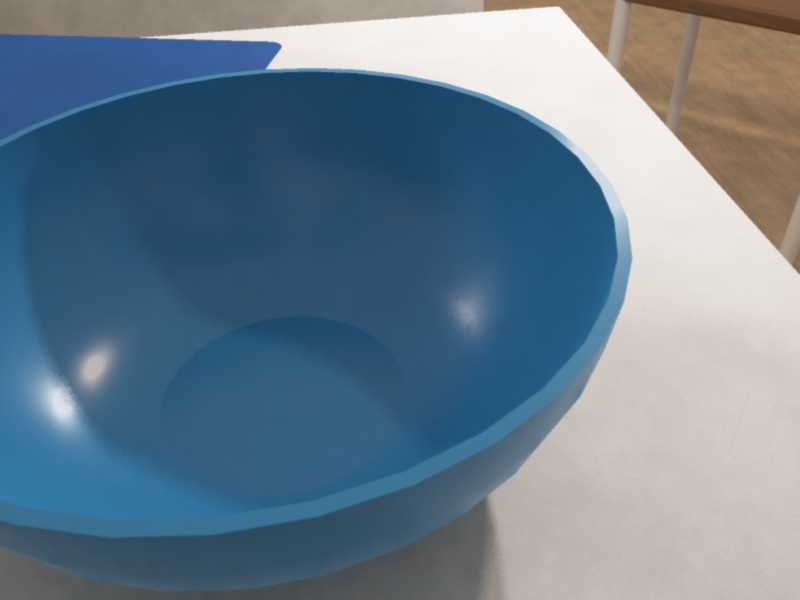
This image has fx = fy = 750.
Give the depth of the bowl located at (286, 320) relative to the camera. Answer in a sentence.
It's about 0.241 metres away.

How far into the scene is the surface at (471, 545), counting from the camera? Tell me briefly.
About 0.180 metres from the camera.

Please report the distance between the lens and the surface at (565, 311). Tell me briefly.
Roughly 0.189 metres.

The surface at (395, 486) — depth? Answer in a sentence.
It's roughly 0.114 metres from the lens.

